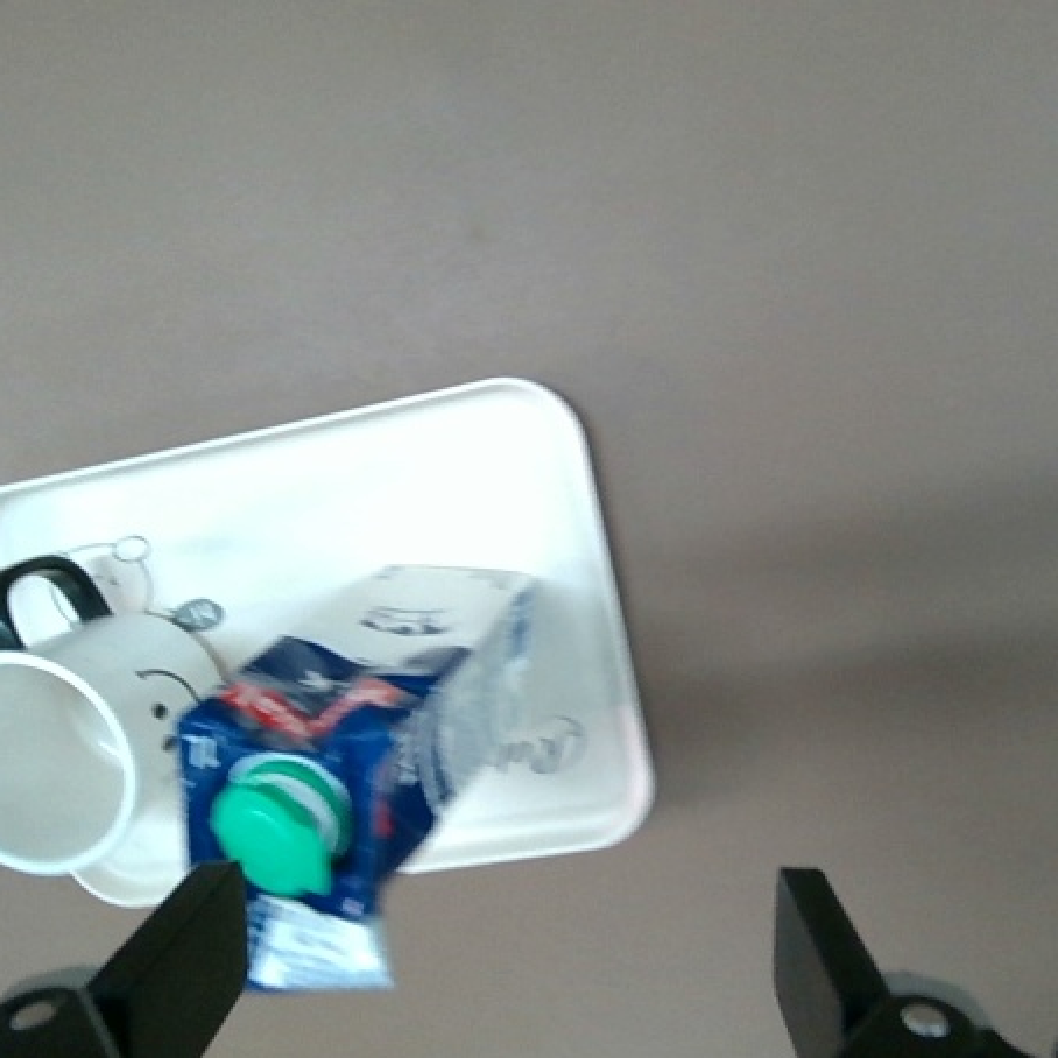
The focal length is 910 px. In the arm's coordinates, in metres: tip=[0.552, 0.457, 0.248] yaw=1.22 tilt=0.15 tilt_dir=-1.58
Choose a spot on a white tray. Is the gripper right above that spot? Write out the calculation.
White tray: pixel (471, 476)
Spot straight below the gripper: (627, 604)
Error right in the picture ≈ -0.068 m
Error up in the picture ≈ 0.057 m
Picture right, in the arm's axes = (cos(yaw), sin(yaw)) = (cos(1.22), sin(1.22)) = (0.344, 0.939)
Picture up, in the arm's axes = (-sin(yaw), cos(yaw)) = (-0.939, 0.344)
Move = error right × picture right + error up × picture up = -0.068 × (0.344, 0.939) + 0.057 × (-0.939, 0.344) = (-0.077, -0.044) m
New position = tip + move = (0.552, 0.457) + (-0.077, -0.044) = (0.475, 0.413) m
Distance to move = √((-0.077)² + (-0.044)²) = 0.089 m
Lined up (within 0.02 m)? 0.089 ≥ 0.02, so no
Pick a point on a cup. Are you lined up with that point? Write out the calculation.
Cup: pixel (47, 758)
Spot straight below the gripper: (627, 604)
Error right in the picture ≈ -0.268 m
Error up in the picture ≈ -0.071 m
Picture right, in the arm's axes = (cos(yaw), sin(yaw)) = (cos(1.22), sin(1.22)) = (0.344, 0.939)
Picture up, in the arm's axes = (-sin(yaw), cos(yaw)) = (-0.939, 0.344)
Move = error right × picture right + error up × picture up = -0.268 × (0.344, 0.939) + (-0.071) × (-0.939, 0.344) = (-0.026, -0.276) m
New position = tip + move = (0.552, 0.457) + (-0.026, -0.276) = (0.526, 0.181) m
Distance to move = √((-0.026)² + (-0.276)²) = 0.277 m
Lined up (within 0.02 m)? 0.277 ≥ 0.02, so no
